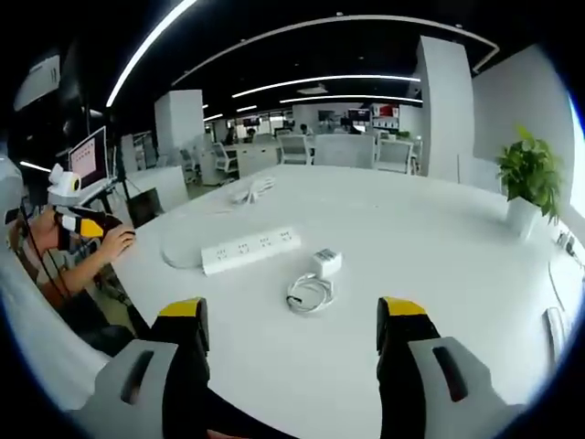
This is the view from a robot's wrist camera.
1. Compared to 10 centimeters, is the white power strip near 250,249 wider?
No.
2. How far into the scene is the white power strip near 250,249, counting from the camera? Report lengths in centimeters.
36 centimeters.
